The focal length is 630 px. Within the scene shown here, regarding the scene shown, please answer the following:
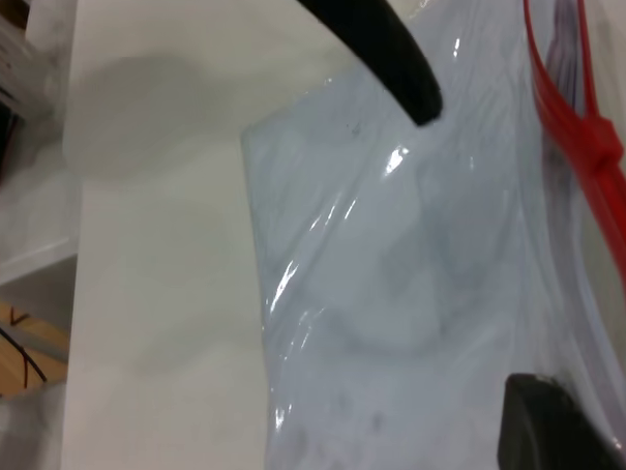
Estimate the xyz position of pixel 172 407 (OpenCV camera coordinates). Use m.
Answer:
(-0.076, 0.094, 0.341)

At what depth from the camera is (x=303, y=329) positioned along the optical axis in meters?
0.33

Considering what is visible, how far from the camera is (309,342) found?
32.4 centimetres

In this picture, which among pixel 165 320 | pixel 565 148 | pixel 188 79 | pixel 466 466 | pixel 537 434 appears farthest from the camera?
pixel 188 79

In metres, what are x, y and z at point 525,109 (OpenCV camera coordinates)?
(0.110, -0.066, 0.331)

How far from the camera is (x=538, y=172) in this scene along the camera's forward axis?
0.31m

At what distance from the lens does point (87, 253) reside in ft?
1.42

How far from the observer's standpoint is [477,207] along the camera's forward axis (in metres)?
0.32

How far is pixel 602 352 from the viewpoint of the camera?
264 mm

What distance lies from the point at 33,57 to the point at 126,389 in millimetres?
990

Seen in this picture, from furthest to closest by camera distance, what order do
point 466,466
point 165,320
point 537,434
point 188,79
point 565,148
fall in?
point 188,79 → point 165,320 → point 565,148 → point 466,466 → point 537,434

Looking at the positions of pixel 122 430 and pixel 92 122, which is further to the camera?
pixel 92 122

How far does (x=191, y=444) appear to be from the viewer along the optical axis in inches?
12.80

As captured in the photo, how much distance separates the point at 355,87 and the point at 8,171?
0.94 meters

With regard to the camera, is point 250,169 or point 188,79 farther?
point 188,79

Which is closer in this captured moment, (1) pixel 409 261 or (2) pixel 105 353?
(1) pixel 409 261

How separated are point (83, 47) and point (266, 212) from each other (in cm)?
29.9

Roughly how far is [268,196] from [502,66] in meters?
0.15

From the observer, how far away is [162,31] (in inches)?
20.36

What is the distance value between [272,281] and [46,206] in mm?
804

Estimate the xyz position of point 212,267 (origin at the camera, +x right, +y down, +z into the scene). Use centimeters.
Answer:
(-6.0, 2.0, 37.6)

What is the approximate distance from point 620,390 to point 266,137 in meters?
0.32

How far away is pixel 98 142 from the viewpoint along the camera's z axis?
1.601ft
